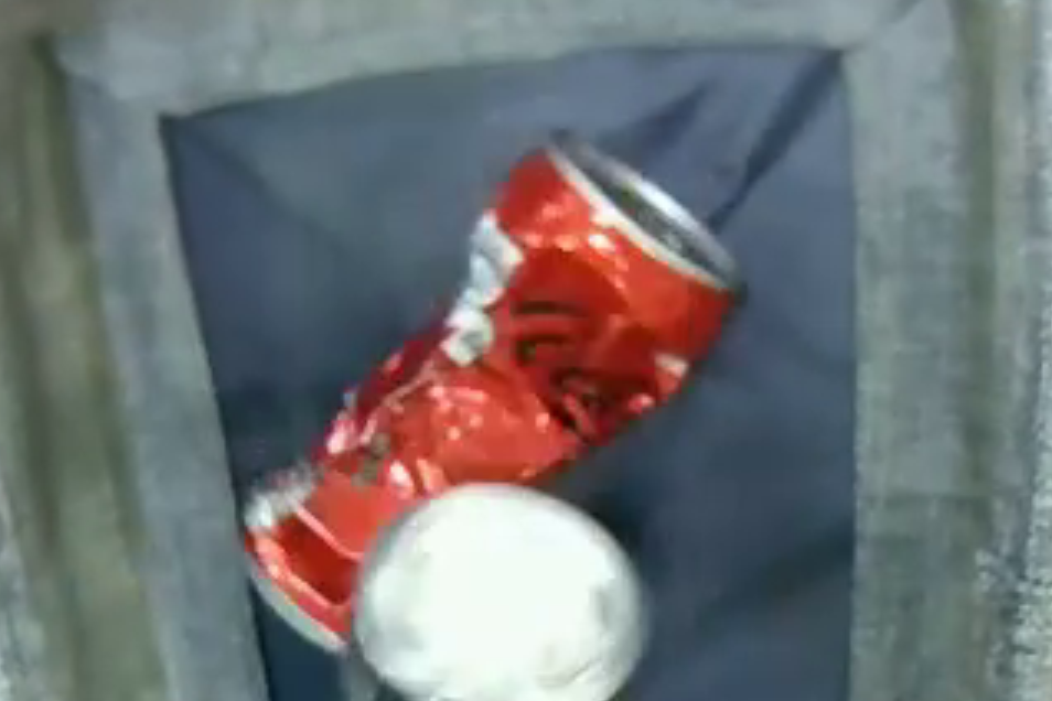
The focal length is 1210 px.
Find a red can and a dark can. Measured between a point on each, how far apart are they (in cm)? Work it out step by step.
Red can: at (597, 299), depth ≈ 24.0 cm
Dark can: at (501, 600), depth ≈ 22.9 cm
Offset in the image plane ≈ 6.3 cm
Depth offset = 24.0 - 22.9 = 1.1 cm
Distance = √(offset in the image plane² + depth offset²) = √(6.3² + 1.1²) = 6.4 cm
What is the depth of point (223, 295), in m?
0.296
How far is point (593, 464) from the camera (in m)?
0.290
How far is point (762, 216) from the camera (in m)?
0.257
